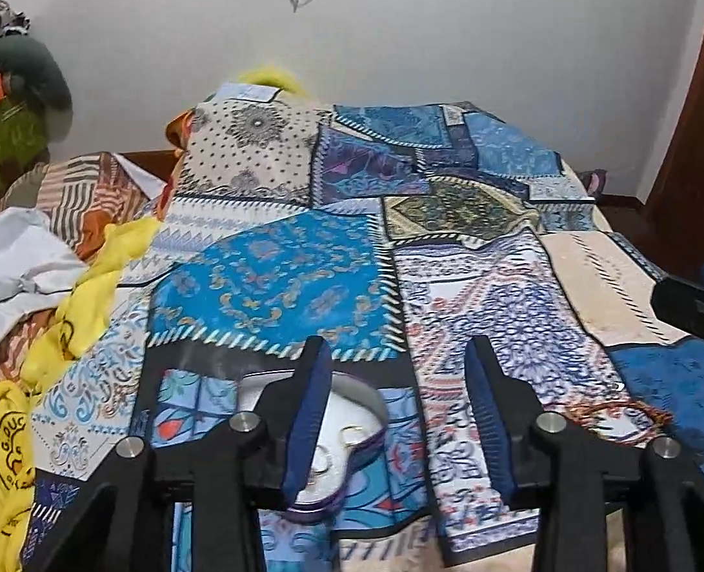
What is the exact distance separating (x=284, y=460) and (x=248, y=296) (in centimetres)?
28.2

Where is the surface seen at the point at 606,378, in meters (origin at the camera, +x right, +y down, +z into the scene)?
(0.192, 0.077, 0.255)

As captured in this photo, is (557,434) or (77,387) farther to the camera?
(77,387)

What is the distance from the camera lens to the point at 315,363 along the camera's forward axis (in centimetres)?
10.9

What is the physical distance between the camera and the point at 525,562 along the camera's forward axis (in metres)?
0.15

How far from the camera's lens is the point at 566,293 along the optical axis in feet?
1.14

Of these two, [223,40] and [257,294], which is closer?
[257,294]

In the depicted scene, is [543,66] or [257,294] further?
[543,66]

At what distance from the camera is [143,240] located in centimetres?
52.1

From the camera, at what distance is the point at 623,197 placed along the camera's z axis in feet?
6.29

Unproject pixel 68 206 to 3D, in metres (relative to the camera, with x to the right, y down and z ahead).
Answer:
(-0.699, -0.168, 0.769)

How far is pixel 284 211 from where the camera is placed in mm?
583

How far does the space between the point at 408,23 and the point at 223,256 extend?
1.32m

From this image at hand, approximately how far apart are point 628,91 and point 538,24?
0.67 meters

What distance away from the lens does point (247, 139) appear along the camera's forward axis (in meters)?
0.61

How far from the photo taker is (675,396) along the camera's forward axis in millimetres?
226

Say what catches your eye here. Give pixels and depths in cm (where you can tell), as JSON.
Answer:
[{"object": "beaded bracelets", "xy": [611, 409]}, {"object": "patchwork bedspread", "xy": [282, 283], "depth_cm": 37.0}]

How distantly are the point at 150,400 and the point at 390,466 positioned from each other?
0.18m
